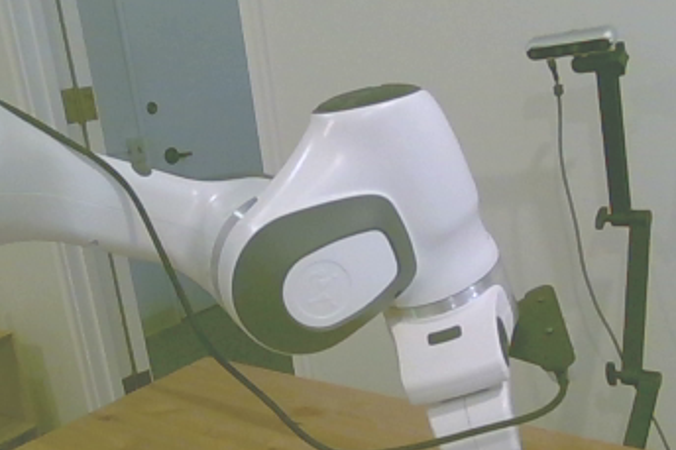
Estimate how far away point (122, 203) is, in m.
0.502
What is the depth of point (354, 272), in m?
0.434
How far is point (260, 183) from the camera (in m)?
0.518
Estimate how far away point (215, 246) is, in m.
0.471
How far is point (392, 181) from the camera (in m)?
0.448
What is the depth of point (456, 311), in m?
0.480
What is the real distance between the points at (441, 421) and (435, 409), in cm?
0.8
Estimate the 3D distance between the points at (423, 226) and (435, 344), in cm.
7.3
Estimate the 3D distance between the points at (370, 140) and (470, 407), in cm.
16.7
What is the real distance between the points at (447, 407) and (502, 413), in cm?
3.3
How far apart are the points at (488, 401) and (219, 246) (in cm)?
18.4
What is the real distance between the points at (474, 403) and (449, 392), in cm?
1.8
